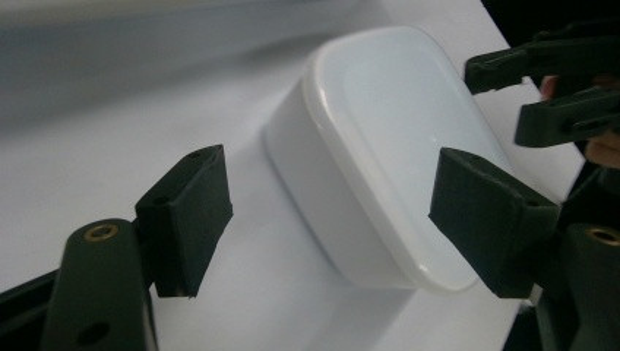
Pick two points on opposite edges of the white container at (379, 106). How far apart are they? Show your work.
Physical size ≈ 12.3 cm
Edge pixels: (323, 46), (464, 288)
Apparent size = √((464 - 323)² + (288 - 46)²) = 280 px
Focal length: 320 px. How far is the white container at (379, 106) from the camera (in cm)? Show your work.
Distance from the camera = focal length · physical size / apparent size = 320 · 12.3 / 280 = 14.1 cm
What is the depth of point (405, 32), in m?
0.18
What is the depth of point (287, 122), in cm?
15.5
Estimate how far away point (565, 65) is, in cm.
19.8
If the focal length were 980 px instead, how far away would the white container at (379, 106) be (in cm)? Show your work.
Distance from the camera = focal length · physical size / apparent size = 980 · 12.3 / 280 = 43.0 cm
